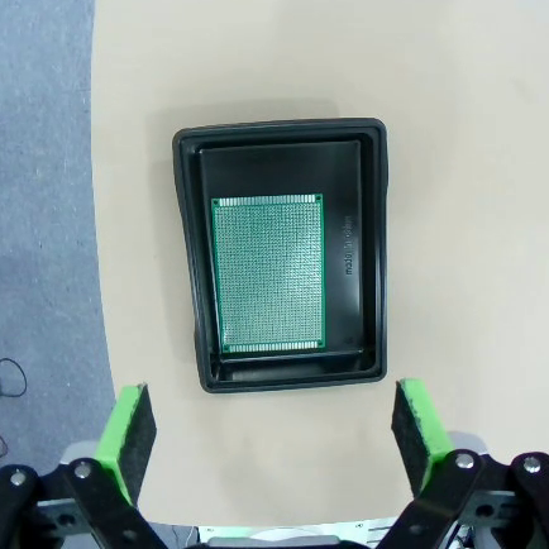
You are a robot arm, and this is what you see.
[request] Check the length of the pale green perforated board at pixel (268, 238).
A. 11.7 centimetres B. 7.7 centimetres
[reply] A
